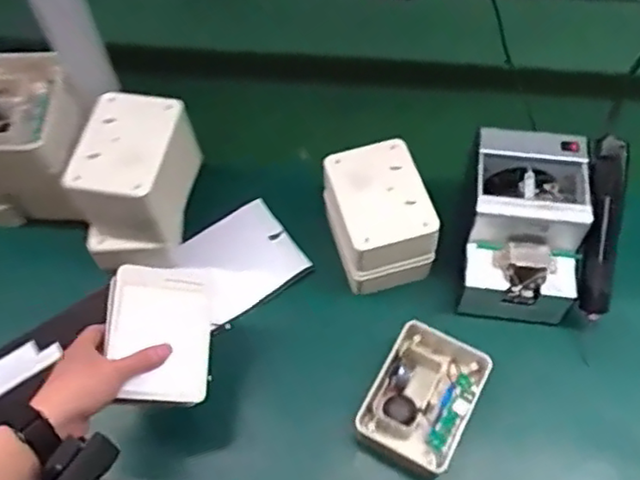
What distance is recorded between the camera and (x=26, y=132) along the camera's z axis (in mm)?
755

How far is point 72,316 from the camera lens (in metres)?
0.81

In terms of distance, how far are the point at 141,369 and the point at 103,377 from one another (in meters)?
0.04

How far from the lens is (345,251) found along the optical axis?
0.77 meters

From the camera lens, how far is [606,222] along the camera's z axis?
73.0 cm

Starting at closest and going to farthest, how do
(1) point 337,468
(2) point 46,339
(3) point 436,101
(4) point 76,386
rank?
(4) point 76,386 < (1) point 337,468 < (2) point 46,339 < (3) point 436,101

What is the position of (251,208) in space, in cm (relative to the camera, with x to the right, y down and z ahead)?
(-9.2, -4.2, 88.7)

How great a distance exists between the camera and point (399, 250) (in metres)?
0.76

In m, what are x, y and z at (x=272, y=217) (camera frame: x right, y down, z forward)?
(-0.063, -0.030, 0.874)

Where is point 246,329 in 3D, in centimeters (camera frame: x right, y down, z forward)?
(-9.1, 11.2, 82.1)

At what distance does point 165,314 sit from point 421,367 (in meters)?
0.31

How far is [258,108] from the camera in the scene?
3.772 ft

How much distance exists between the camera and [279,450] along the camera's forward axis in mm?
743

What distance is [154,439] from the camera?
0.76 meters

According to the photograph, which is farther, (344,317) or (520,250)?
(344,317)

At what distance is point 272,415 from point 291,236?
0.23 m

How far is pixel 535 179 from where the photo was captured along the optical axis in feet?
2.58

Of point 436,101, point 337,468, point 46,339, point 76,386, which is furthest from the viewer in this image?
point 436,101

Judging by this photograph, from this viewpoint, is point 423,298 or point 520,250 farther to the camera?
point 423,298

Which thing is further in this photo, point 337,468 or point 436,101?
point 436,101

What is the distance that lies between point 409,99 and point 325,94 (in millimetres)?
139

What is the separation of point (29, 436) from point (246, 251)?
37.0 cm

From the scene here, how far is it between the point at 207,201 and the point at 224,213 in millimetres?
28
